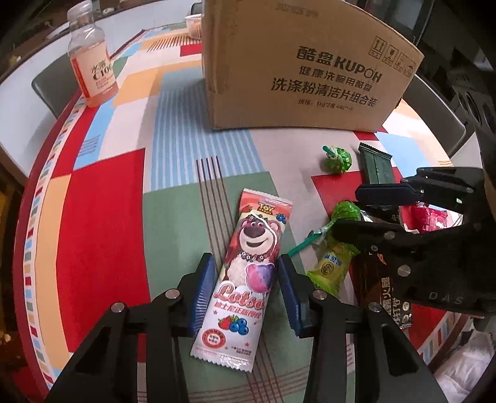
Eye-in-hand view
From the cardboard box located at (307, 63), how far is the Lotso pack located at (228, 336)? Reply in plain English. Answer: It comes to 8.1 inches.
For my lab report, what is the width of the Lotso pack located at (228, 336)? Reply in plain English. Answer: I'd put it at 1.3 inches.
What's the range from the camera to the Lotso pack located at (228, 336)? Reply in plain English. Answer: Estimated at 3.7 inches.
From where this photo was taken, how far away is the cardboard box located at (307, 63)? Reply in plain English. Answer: Roughly 4.6 inches.
